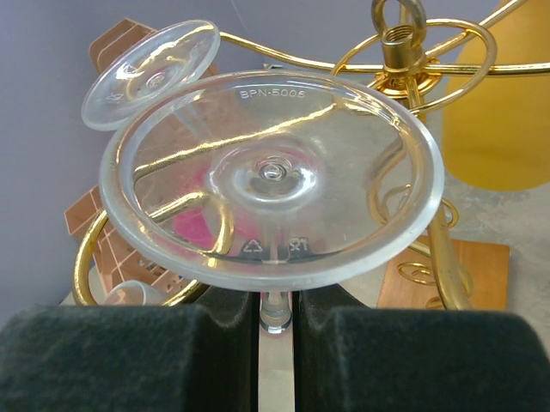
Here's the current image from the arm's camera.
which farther the point at (475, 252) or the point at (496, 82)	The point at (475, 252).
the point at (504, 93) depth	18 centimeters.
distance from camera to the point at (417, 94)	12 centimeters.
the point at (183, 66) or the point at (17, 130) in front	The point at (183, 66).
distance between the point at (533, 278) and the point at (496, 82)	26 centimeters.
the point at (533, 278) distance from lens	35 centimeters.
